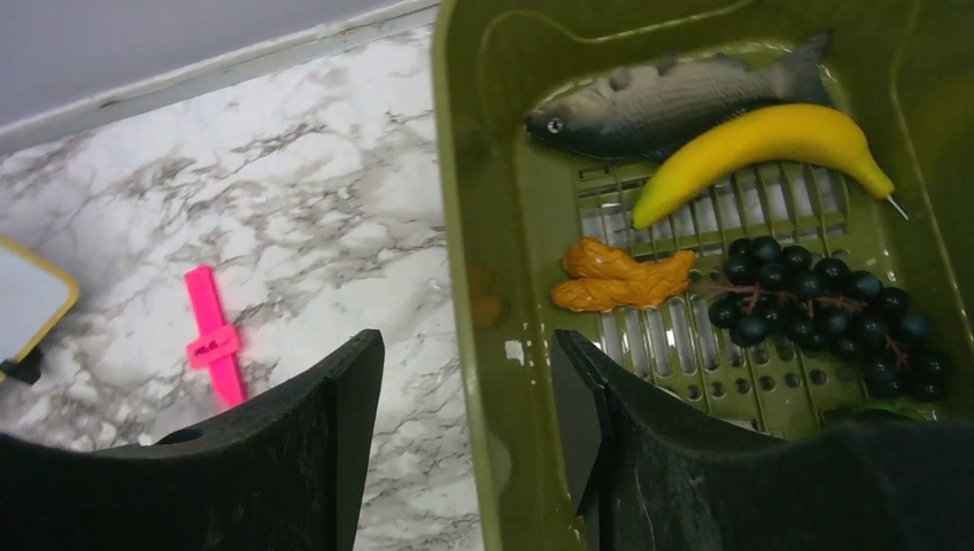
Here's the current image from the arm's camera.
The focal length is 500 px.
Robot, how far forward along the gripper's axis is the grey fish from your fingertips? Reply in plain English. Don't guess: give 'n/a' if it isn't shown. Answer: Estimated 228 mm.
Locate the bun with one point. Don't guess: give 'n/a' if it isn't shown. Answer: n/a
Where in the image can you see an olive-green bin? Don't guess: give 'n/a' if it isn't shown. Answer: (x=460, y=172)
